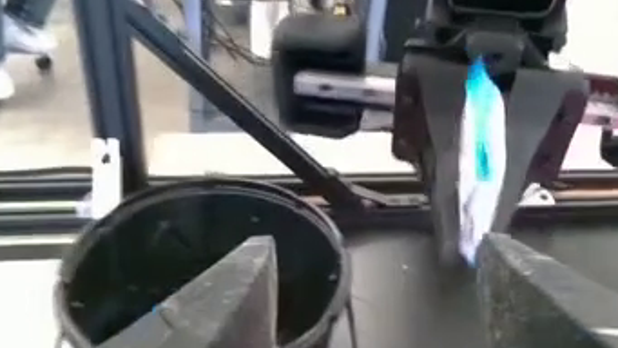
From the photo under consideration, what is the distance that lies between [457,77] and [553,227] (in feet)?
1.474

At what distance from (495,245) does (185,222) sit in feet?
1.204

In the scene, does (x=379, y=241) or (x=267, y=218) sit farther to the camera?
(x=379, y=241)

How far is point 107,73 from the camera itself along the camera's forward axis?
1.606ft

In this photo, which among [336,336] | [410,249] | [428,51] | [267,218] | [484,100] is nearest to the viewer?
[484,100]

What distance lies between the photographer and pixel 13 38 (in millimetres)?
2525

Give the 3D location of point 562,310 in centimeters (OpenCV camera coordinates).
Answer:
(3.3, 1.8, 7.6)

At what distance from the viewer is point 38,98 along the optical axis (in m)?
2.497

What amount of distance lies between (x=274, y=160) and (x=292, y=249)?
0.896ft

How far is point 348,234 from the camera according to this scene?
23.77 inches

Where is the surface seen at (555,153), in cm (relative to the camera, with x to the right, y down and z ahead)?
(9.9, -0.8, 23.2)

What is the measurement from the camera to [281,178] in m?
0.656

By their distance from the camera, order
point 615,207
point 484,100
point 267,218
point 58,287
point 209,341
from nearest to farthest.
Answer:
point 209,341
point 484,100
point 58,287
point 267,218
point 615,207

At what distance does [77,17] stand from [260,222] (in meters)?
0.216

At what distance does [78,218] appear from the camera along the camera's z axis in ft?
1.909

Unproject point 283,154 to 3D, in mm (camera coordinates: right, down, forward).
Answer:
(-23, -18, 557)

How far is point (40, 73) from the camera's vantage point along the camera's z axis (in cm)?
269.3

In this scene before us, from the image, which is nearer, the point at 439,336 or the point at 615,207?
the point at 439,336

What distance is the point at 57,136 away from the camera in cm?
225.9

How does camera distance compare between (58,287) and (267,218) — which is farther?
(267,218)

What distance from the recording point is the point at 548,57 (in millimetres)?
255

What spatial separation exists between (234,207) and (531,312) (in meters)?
0.372

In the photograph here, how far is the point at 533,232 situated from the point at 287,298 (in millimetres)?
304
